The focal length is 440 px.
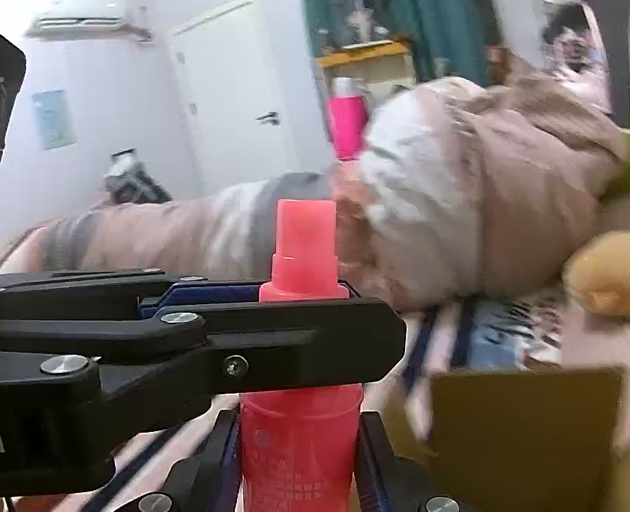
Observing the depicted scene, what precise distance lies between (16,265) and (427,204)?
2.959 ft

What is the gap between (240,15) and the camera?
10.032 feet

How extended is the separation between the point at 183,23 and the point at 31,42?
1386 millimetres

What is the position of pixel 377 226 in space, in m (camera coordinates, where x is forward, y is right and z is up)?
(0.671, 0.097, 0.046)

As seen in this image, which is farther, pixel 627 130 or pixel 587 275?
pixel 627 130

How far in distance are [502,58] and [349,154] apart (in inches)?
49.63

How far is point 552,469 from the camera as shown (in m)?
0.23

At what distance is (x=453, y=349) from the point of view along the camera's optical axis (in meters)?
0.59

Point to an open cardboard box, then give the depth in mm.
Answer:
(562, 454), 225 mm

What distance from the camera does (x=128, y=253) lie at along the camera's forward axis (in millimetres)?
826

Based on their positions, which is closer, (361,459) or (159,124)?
(361,459)

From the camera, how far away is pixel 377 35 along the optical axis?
2593mm

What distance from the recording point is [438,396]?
261 millimetres

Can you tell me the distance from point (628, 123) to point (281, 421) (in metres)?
1.55

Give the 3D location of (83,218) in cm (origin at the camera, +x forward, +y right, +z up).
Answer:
(90.0, -52.6, 9.9)

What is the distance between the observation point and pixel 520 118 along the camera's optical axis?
625 mm

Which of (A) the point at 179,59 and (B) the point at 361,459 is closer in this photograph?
(B) the point at 361,459

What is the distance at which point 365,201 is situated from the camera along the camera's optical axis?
69.7 centimetres
